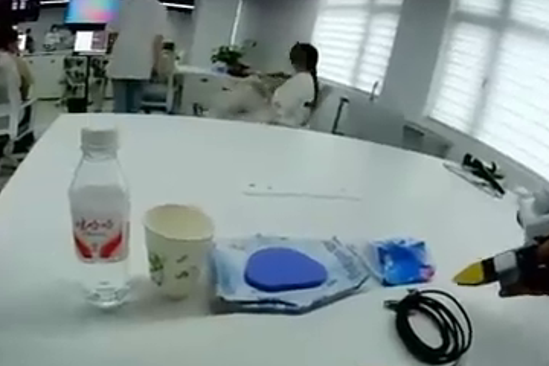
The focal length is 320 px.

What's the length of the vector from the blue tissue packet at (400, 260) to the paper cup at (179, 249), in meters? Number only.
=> 0.359
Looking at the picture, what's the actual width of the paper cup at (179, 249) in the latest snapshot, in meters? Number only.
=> 0.061
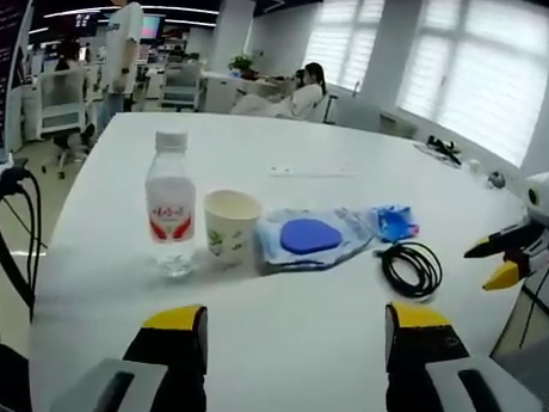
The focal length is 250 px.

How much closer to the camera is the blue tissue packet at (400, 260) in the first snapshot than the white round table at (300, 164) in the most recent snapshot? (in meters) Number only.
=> 0.233
